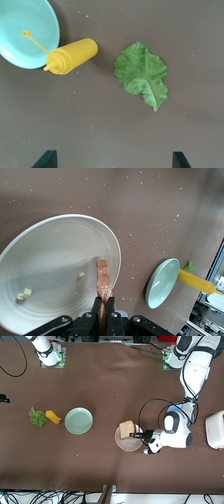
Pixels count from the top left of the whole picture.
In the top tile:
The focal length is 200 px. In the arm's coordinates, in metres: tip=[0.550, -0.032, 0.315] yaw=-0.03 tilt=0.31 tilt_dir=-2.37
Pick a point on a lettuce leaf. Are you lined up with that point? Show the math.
Lettuce leaf: at (142, 74)
Spot straight below the gripper: (153, 66)
Error right in the image ≈ -0.025 m
Error up in the image ≈ -0.020 m
Image right, in the arm's axes = (cos(yaw), sin(yaw)) = (cos(-0.03), sin(-0.03)) = (1.000, -0.030)
Image up, in the arm's axes = (-sin(yaw), cos(yaw)) = (0.030, 1.000)
Move = error right * image right + error up * image up = -0.025 * (1.000, -0.030) + (-0.020) * (0.030, 1.000) = (-0.026, -0.019) m
Target = tip + move = (0.550, -0.032) + (-0.026, -0.019) = (0.524, -0.051) m
Length of the move = sqrt((-0.026)^2 + (-0.019)^2) = 0.032 m
Lined up (within 0.02 m)? 0.032 >= 0.02, so no
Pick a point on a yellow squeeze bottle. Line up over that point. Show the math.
Yellow squeeze bottle: at (71, 55)
Spot straight below the gripper: (153, 66)
Error right in the image ≈ -0.136 m
Error up in the image ≈ 0.044 m
Image right, in the arm's axes = (cos(yaw), sin(yaw)) = (cos(-0.03), sin(-0.03)) = (1.000, -0.030)
Image up, in the arm's axes = (-sin(yaw), cos(yaw)) = (0.030, 1.000)
Move = error right * image right + error up * image up = -0.136 * (1.000, -0.030) + 0.044 * (0.030, 1.000) = (-0.135, 0.048) m
Target = tip + move = (0.550, -0.032) + (-0.135, 0.048) = (0.415, 0.016) m
Length of the move = sqrt((-0.135)^2 + 0.048^2) = 0.143 m
Lined up already (within 0.02 m)? 0.143 >= 0.02, so no
